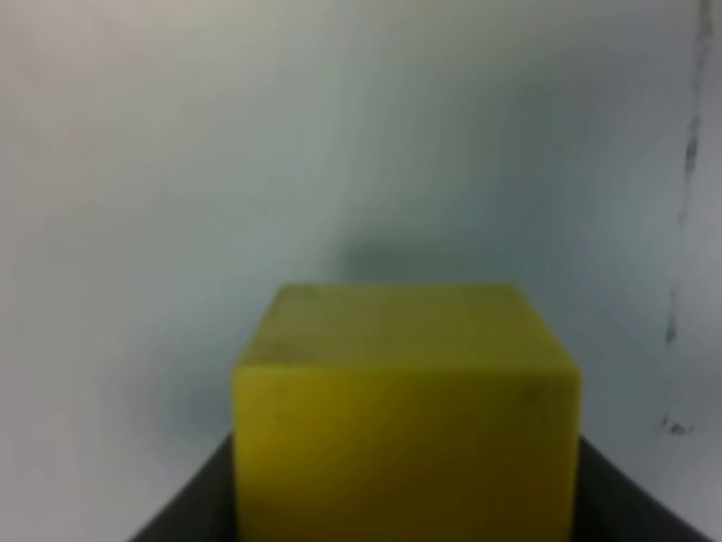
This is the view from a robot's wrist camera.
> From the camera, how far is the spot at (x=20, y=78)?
approximately 14.0 cm
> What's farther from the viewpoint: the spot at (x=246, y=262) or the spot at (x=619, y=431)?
the spot at (x=619, y=431)
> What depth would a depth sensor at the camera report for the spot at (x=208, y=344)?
approximately 16.7 cm
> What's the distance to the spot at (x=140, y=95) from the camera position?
approximately 14.4 cm
